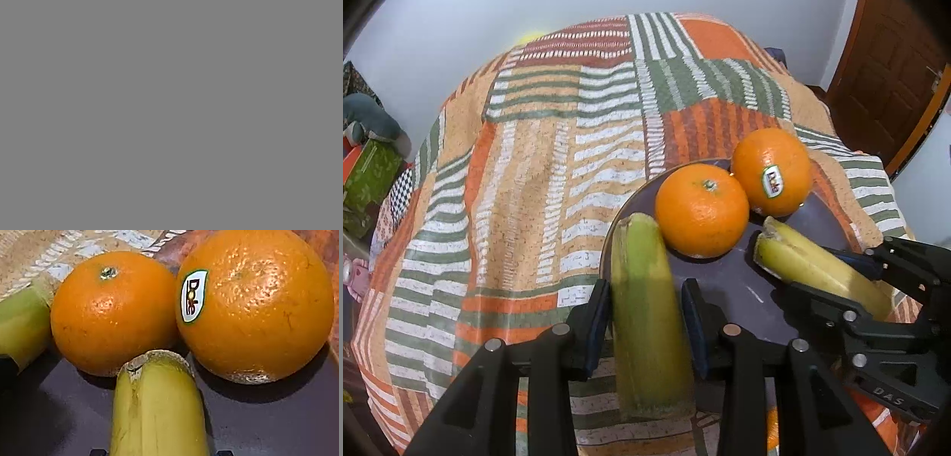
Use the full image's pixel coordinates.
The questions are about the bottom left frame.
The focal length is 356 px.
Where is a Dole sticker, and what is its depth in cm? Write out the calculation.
Pixel: (193, 296)
Edges: (189, 321), (195, 270)
Apparent size = sqrt((195 - 189)**2 + (321 - 270)**2) = 51 px
True size ~ 2.0 cm
Distance from the camera = focal length * true size / apparent size = 356 * 2.0 / 51 = 14.0 cm
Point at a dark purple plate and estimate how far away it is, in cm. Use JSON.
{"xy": [283, 432], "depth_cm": 13.3}
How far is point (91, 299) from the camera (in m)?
0.148
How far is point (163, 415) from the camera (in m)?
0.111
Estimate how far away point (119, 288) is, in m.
0.147
